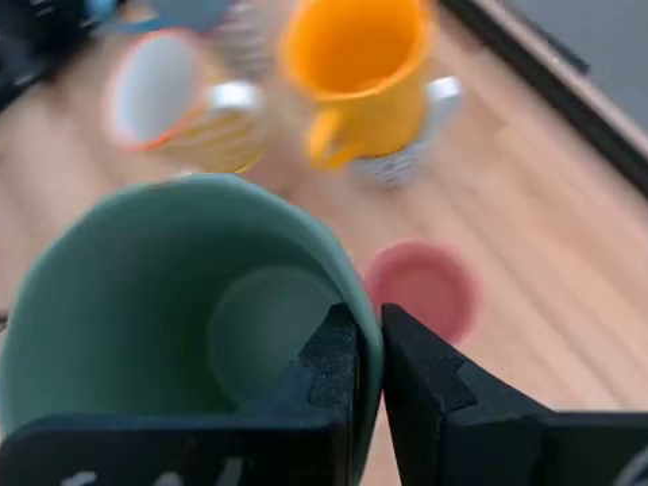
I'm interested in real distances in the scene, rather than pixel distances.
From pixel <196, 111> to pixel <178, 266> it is 6.8 inches.
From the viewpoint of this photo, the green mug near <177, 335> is 6.1 inches away.
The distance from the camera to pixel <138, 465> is 1.4 inches.
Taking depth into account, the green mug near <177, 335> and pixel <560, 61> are 16.5 inches apart.
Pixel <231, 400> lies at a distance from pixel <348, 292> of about 3.7 inches.
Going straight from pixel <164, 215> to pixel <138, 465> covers 3.5 inches.
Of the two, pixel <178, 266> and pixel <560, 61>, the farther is pixel <560, 61>.
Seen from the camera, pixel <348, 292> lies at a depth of 3.6 inches.
